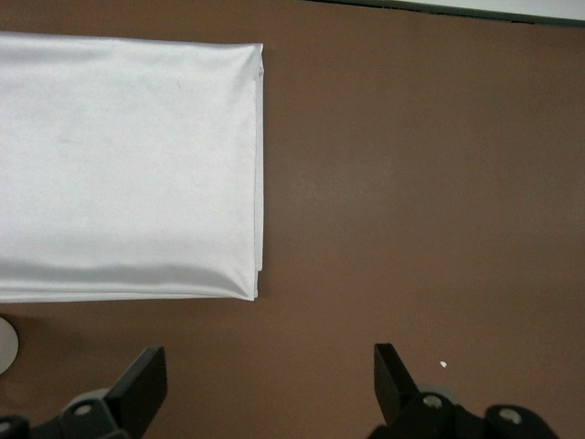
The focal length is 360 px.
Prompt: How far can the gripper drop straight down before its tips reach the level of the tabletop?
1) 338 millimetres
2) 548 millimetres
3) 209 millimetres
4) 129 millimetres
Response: 1

